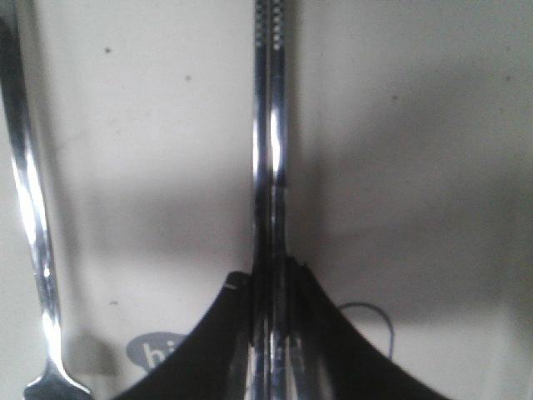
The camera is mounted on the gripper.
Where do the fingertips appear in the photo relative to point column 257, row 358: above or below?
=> above
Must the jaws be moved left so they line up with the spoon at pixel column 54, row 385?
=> yes
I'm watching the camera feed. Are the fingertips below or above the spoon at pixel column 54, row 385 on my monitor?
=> above
